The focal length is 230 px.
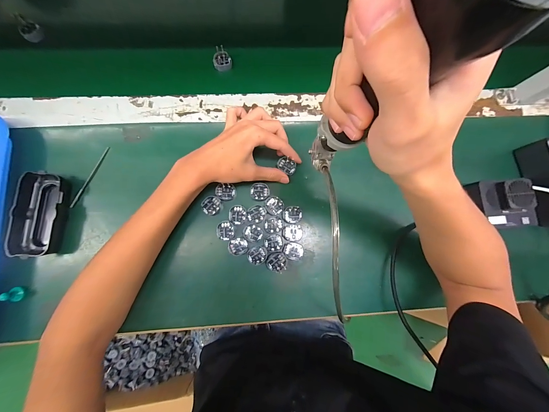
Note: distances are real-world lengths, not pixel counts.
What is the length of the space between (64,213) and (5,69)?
34.8cm

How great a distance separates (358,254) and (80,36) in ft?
2.69

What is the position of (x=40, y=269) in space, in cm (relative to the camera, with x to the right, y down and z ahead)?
(-32.5, 8.9, 32.5)

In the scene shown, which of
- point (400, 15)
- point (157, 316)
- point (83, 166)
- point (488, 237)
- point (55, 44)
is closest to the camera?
point (400, 15)

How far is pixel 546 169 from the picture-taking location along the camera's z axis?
345mm

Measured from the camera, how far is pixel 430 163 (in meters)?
0.14

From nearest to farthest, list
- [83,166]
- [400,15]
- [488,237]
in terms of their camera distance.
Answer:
[400,15]
[488,237]
[83,166]

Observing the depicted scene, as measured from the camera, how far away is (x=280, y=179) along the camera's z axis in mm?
341

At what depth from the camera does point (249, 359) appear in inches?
15.67

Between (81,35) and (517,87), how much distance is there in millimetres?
935

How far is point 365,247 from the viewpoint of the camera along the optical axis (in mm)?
355

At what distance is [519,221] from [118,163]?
593 mm

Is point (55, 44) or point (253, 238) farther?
point (55, 44)

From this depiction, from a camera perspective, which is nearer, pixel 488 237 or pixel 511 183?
pixel 488 237

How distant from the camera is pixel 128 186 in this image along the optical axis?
1.215 ft

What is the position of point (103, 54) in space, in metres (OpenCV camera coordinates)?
(-0.472, -0.417, 0.646)

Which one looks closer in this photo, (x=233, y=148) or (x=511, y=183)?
(x=233, y=148)

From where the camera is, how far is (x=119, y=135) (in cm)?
34.1

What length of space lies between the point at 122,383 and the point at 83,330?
0.79 metres

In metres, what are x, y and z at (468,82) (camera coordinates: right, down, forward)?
(0.087, -0.055, 0.105)

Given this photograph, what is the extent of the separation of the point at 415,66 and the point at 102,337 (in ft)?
1.19

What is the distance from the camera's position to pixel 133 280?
28.4cm

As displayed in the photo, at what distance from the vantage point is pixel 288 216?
33.9cm
